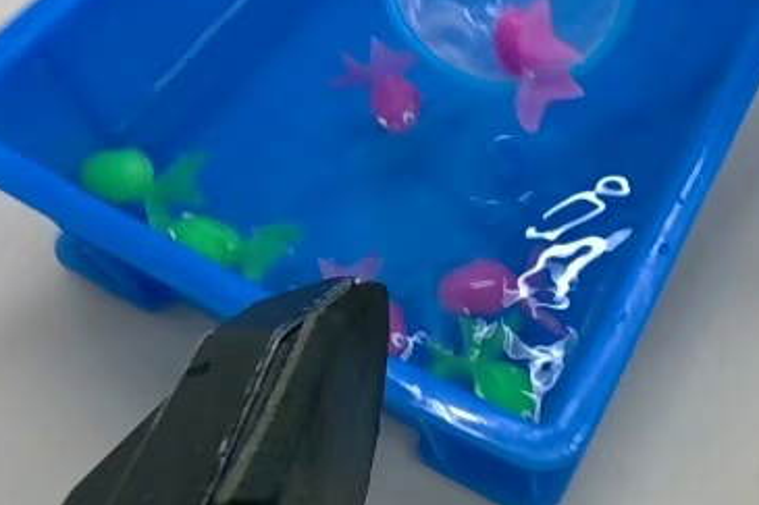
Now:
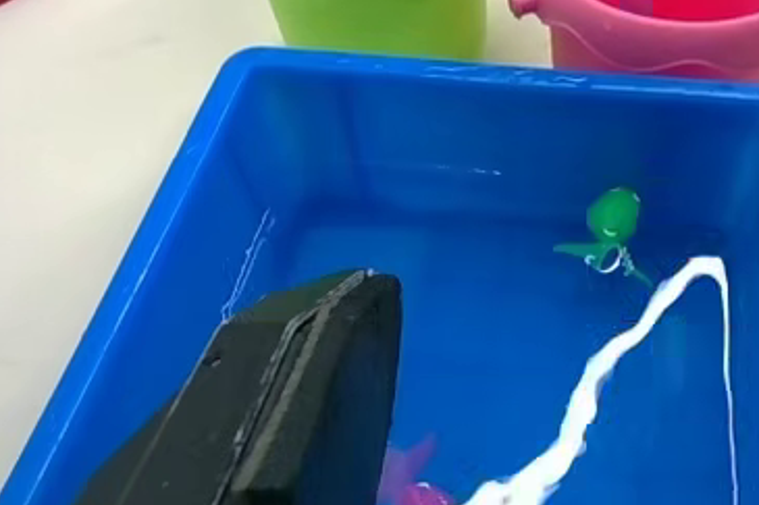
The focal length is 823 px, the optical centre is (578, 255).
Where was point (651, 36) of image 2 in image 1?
out of view
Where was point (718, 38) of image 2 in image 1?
out of view
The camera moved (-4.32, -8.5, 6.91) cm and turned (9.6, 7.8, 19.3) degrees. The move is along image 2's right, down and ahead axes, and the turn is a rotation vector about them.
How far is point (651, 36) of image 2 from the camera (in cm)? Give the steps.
In image 1: out of view, so can't triangulate
Estimated depth ≈ 26.1 cm
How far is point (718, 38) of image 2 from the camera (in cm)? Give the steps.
In image 1: out of view, so can't triangulate
Estimated depth ≈ 26.1 cm
